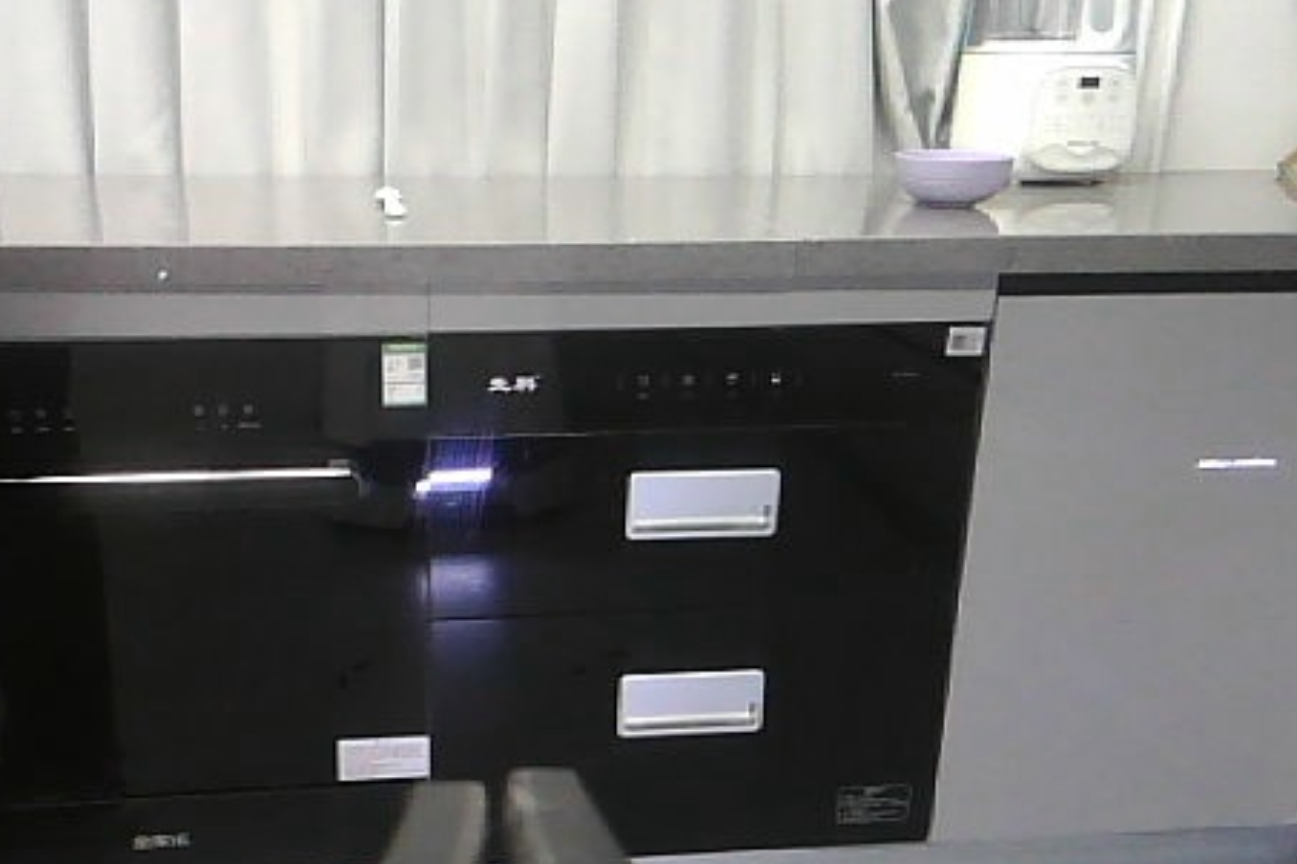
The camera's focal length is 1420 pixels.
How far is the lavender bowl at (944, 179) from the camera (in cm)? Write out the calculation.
True size ≈ 12.1 cm
Edges: (899, 179), (1011, 179)
Size in pixels = 1011 - 899 = 112 px
Distance from the camera = focal length · true size / size in pixels = 1420 · 12.1 / 112 = 153.4 cm
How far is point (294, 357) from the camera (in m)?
1.403
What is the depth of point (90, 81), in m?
1.892
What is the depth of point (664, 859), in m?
1.663
